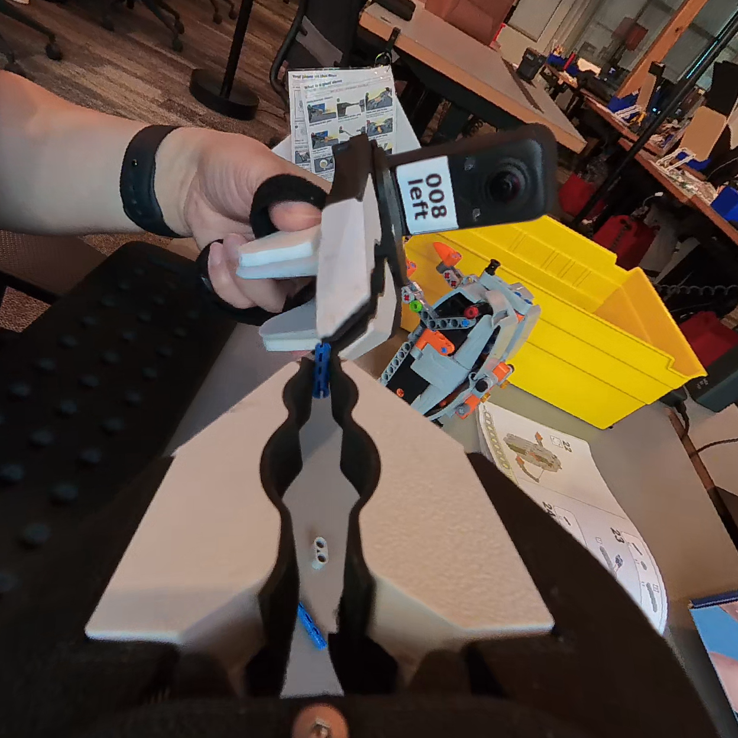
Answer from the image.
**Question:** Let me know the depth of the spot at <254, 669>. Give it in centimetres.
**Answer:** 20.2 centimetres, roughly.

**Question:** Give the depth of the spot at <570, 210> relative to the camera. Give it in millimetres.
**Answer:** It's roughly 4297 millimetres from the lens.

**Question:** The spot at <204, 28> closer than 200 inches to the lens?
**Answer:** Yes

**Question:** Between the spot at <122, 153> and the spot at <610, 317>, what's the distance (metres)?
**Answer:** Straight line: 0.535 metres.

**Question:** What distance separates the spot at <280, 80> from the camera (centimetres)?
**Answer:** Close to 211.4 centimetres.

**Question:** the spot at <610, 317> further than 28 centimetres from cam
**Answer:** Yes

